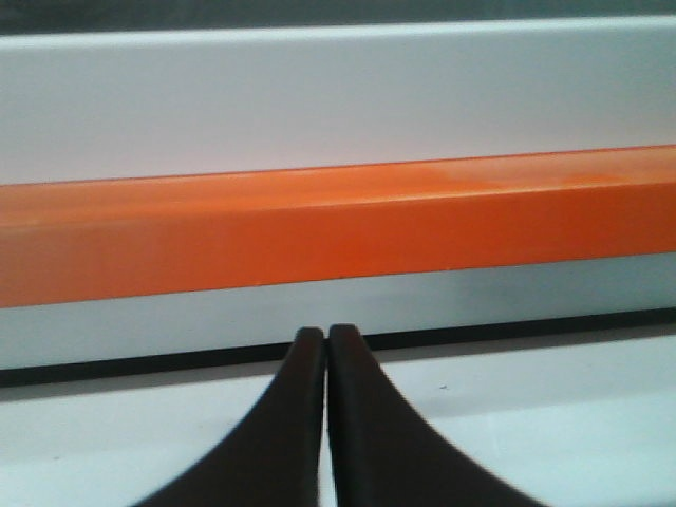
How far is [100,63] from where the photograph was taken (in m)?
0.123

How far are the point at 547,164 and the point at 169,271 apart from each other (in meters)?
0.105

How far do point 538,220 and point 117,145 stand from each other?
110 millimetres

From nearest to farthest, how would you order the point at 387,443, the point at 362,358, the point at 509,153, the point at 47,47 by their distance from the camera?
the point at 387,443
the point at 362,358
the point at 47,47
the point at 509,153

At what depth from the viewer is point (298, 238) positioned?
132 mm

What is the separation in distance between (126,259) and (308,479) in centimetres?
8.2

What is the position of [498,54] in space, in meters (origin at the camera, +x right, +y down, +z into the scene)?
(0.045, -0.047, 0.135)

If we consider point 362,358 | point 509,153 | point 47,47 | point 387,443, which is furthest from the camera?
point 509,153

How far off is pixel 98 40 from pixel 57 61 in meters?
0.011

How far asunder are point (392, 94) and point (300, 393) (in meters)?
0.084

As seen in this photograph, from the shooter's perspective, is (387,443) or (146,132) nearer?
(387,443)

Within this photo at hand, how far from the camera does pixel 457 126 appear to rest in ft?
0.471

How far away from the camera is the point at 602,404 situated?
0.552 feet

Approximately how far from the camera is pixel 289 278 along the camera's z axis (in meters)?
0.135

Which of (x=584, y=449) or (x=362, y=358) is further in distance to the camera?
(x=584, y=449)

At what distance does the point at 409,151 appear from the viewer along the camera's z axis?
5.76 inches

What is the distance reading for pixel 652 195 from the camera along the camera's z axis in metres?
0.137

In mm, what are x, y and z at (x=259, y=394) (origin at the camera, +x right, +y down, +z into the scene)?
(-21, 51, 165)

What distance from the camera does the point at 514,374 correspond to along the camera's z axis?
17.6 cm

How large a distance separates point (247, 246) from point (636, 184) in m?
0.102

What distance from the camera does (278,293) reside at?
0.553 feet

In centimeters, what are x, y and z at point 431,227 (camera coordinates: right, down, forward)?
(2.8, -0.2, 13.4)

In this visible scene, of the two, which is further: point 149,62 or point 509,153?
point 509,153
